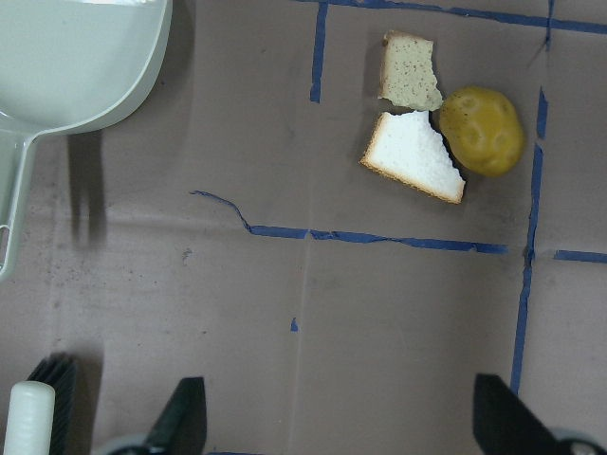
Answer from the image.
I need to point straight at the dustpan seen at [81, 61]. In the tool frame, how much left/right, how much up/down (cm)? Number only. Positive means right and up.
[-23.5, 19.1]

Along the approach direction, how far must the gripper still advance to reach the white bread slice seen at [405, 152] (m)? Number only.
0.292

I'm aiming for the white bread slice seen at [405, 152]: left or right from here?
right

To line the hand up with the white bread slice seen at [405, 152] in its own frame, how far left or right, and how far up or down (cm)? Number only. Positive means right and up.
[8.7, 10.1]

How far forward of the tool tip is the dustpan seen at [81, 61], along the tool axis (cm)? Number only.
29.8

